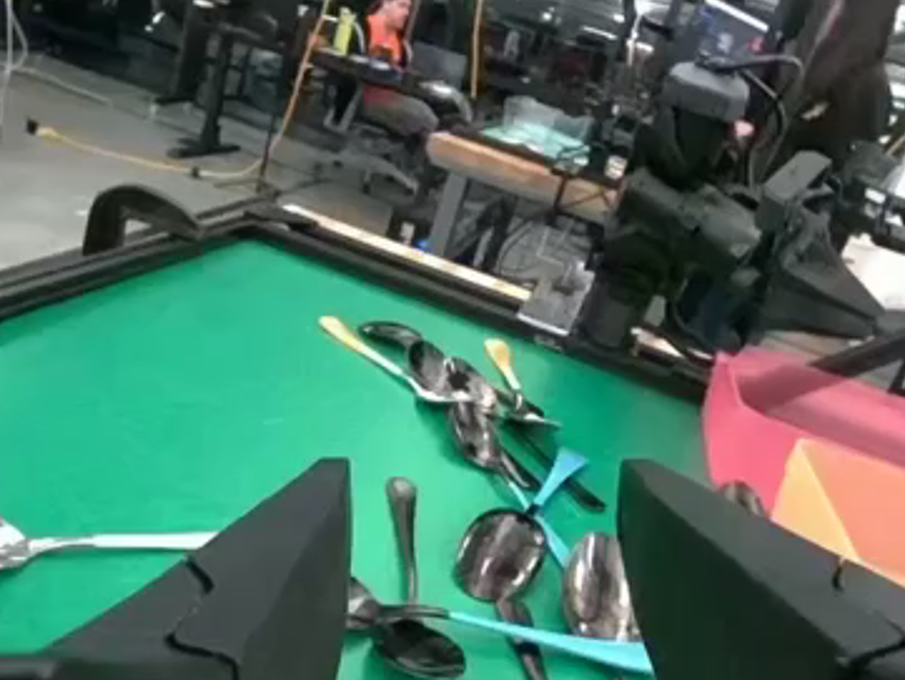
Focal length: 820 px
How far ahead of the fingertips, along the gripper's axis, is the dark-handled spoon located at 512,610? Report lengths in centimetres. about 21.2 centimetres
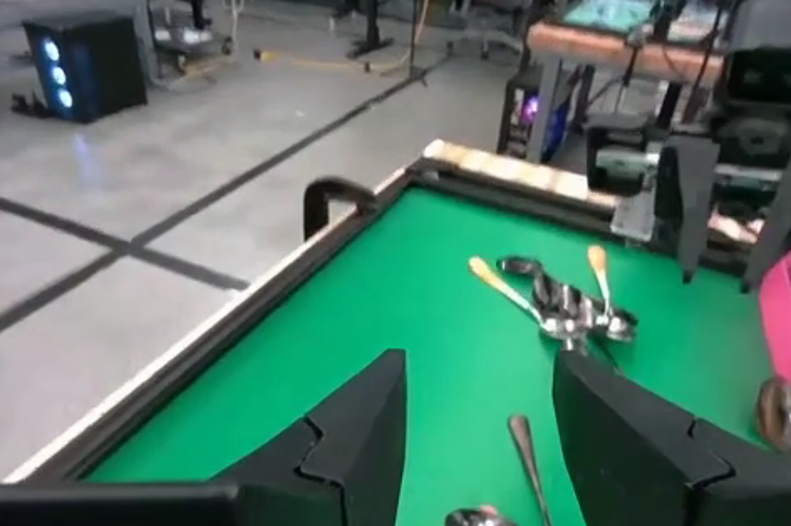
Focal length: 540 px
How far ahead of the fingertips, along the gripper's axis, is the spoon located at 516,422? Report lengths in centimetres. about 27.0 centimetres
